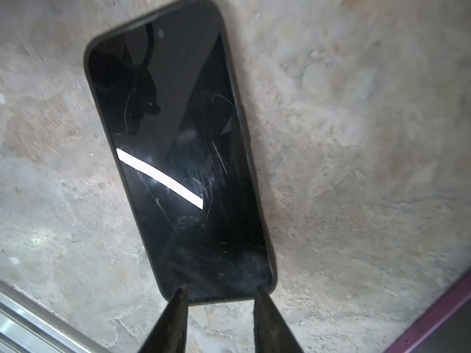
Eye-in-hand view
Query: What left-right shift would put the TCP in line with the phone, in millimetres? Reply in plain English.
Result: Best guess: 19 mm to the left.
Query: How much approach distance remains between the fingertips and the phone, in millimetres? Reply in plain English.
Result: That'd be 48 mm.
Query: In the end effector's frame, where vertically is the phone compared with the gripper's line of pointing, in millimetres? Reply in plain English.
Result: 51 mm up.
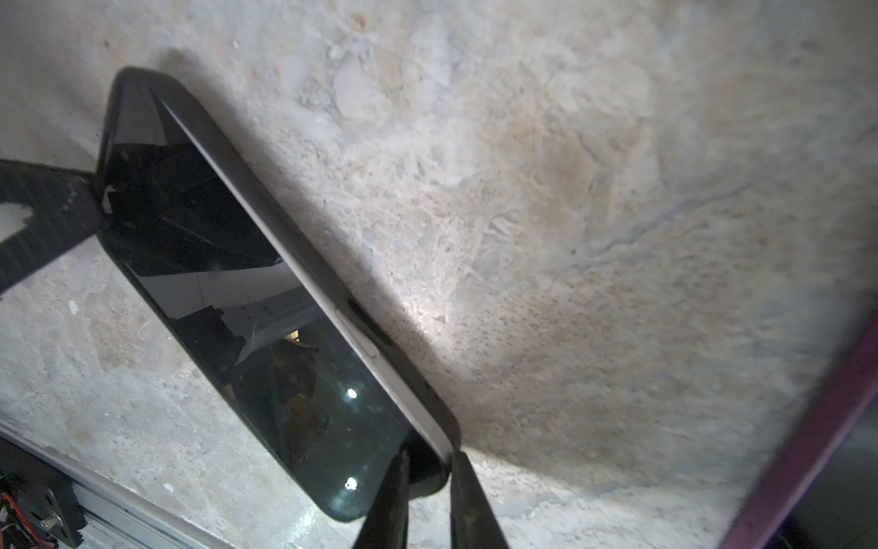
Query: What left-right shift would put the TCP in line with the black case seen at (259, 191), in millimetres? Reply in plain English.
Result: Best guess: 49 mm to the left.
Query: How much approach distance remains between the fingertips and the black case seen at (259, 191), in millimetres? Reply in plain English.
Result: That'd be 37 mm.
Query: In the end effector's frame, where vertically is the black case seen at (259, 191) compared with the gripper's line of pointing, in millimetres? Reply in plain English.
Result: 72 mm up.
